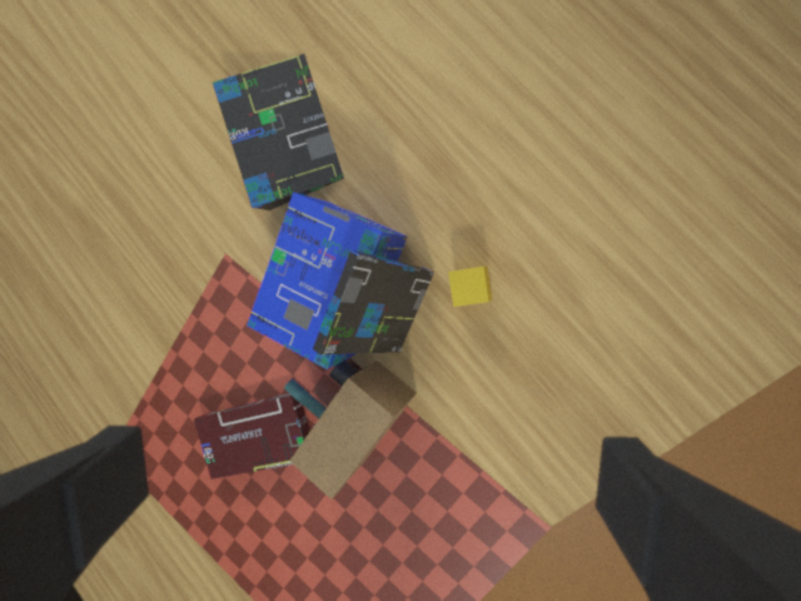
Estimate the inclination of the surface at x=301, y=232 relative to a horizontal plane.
0°

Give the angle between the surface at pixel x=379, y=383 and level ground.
90°

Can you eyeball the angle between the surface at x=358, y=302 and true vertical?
21°

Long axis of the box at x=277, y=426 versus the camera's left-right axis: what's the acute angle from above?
17°

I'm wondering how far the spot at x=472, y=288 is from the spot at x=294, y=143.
217 millimeters

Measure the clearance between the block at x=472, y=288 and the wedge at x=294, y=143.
136 millimeters

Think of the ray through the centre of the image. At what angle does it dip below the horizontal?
72°

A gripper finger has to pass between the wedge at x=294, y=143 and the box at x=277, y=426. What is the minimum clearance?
183 millimeters

